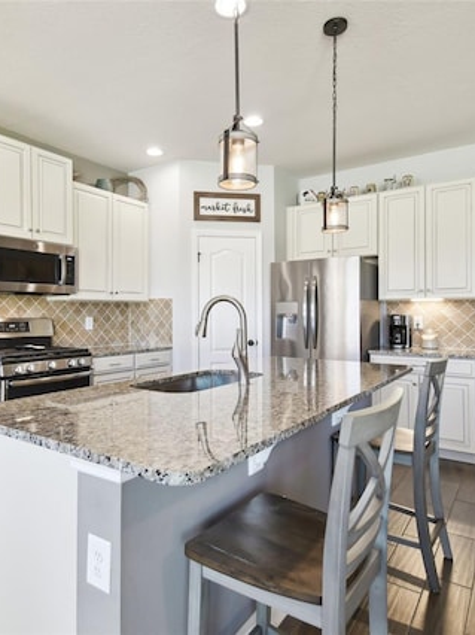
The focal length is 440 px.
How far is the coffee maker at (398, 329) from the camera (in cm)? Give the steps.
Endpoints: (399, 313), (400, 349)
Real span ≈ 34.3 cm
Span in pixels = √((400 - 399)² + (349 - 313)²) = 36 px
Distance = focal length × real span / span in pixels = 440 × 34.3 / 36 = 419.2 cm
